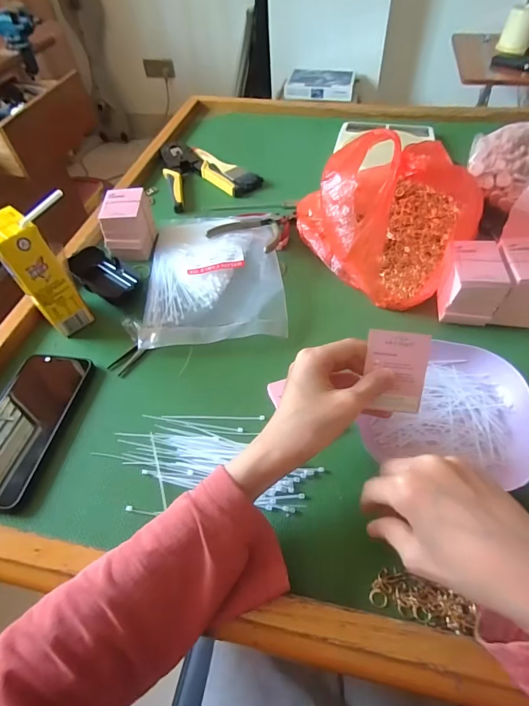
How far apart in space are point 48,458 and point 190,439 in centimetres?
12.8

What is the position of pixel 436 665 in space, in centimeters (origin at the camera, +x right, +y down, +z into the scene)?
(10.6, 19.2, 24.6)

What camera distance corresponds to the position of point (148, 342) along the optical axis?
1.404 feet

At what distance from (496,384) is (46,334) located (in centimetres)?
48.1

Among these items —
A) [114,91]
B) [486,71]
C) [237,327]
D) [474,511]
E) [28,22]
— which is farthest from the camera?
[114,91]

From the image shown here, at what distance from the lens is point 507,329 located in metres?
0.432

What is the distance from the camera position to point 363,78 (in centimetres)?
165.9

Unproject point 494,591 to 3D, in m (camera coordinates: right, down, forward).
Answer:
(0.116, 0.121, 0.202)

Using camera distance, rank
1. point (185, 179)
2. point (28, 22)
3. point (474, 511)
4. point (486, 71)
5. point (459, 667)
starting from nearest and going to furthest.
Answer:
1. point (474, 511)
2. point (459, 667)
3. point (185, 179)
4. point (28, 22)
5. point (486, 71)

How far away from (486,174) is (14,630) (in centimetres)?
63.1

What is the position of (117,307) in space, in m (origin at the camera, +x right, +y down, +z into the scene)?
(-0.177, -0.056, 0.477)

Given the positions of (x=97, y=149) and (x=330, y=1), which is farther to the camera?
(x=97, y=149)

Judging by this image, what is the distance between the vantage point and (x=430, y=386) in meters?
0.382

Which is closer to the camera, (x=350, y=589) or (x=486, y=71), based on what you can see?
(x=350, y=589)

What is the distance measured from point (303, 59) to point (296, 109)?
1183 mm

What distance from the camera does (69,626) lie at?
0.232 metres

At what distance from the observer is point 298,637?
0.261m

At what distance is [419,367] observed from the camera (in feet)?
1.016

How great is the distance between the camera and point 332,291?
480 millimetres

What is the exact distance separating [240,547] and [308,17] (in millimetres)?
1971

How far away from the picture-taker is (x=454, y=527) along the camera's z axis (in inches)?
8.48

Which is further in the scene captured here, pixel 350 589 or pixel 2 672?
pixel 350 589

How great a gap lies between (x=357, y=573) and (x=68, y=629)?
0.193m
